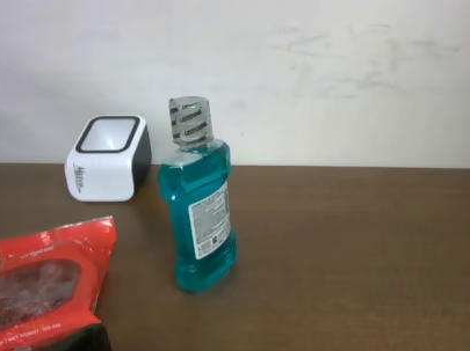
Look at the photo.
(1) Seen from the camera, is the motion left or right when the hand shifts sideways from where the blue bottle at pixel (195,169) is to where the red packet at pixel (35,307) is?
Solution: left
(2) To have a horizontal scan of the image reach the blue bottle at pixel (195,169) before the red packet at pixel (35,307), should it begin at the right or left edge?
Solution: right
